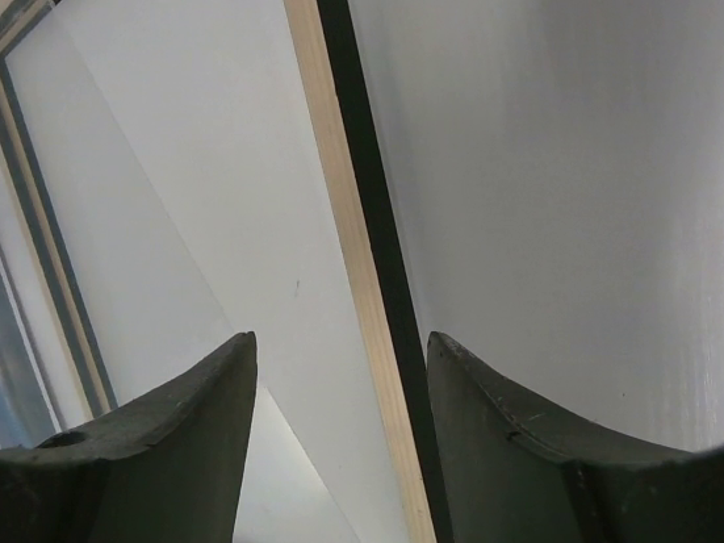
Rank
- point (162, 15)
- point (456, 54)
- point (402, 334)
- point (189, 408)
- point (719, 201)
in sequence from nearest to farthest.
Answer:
point (189, 408)
point (719, 201)
point (456, 54)
point (402, 334)
point (162, 15)

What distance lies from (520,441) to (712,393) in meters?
0.12

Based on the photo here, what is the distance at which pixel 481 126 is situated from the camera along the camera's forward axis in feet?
0.58

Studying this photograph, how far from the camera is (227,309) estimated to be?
0.975ft

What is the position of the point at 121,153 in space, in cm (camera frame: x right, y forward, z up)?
(-15.2, 32.0, 7.5)

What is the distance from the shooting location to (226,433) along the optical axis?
0.347ft

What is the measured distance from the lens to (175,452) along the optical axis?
76mm

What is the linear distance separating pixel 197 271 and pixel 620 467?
28.9cm

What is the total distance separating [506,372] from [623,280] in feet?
0.18

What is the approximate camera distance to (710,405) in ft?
0.53

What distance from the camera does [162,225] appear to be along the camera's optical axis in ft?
1.03

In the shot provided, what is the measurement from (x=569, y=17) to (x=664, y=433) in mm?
135

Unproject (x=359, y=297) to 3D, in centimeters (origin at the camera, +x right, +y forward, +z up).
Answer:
(-0.1, 21.5, -1.1)

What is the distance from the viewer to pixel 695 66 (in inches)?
5.48

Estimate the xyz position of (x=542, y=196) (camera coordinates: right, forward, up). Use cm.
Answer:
(5.9, 17.2, 2.5)

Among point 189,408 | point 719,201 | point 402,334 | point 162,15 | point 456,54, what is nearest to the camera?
point 189,408

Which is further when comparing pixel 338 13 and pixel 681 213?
pixel 338 13

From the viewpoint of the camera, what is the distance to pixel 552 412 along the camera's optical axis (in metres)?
0.09

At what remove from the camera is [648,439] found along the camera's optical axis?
0.572 ft

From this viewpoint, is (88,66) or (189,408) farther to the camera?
(88,66)

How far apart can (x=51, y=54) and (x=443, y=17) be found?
28.9 cm

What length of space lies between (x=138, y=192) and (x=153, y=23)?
0.333ft

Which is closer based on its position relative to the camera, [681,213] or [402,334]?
[681,213]
